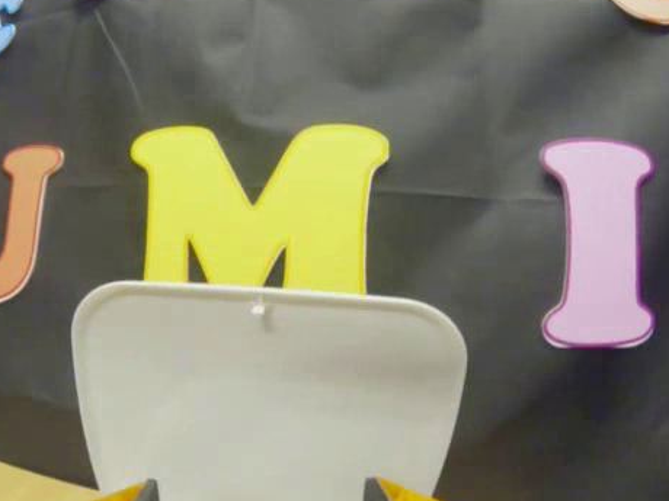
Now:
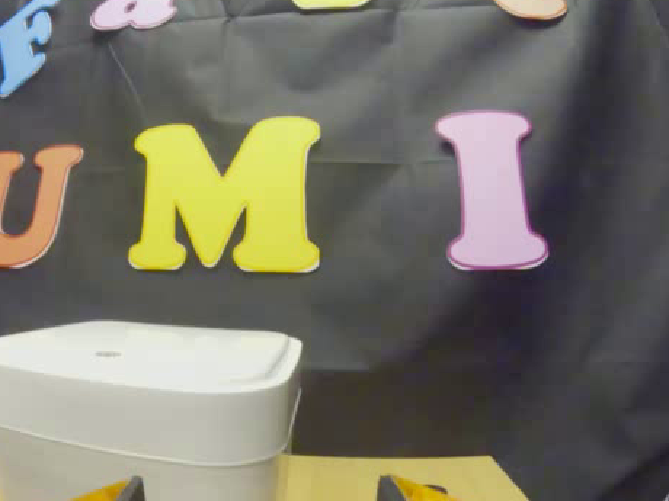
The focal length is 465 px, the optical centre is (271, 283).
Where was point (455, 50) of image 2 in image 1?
[560, 49]
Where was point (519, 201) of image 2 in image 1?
[632, 261]
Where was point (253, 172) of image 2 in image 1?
[296, 200]
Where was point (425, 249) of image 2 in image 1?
[514, 317]
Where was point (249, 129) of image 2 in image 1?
[290, 140]
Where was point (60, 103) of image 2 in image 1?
[34, 89]
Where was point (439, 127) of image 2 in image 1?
[546, 156]
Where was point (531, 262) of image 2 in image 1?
[635, 339]
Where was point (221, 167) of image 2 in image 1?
[251, 191]
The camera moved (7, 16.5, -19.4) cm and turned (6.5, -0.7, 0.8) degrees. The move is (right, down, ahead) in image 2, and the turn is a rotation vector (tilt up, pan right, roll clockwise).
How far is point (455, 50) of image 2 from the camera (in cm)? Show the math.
In image 1: (560, 49)
Lens distortion: too large to triangulate
Depth ≈ 70.8 cm
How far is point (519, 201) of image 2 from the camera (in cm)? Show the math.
In image 1: (632, 261)
Lens distortion: too large to triangulate
Depth ≈ 66.6 cm
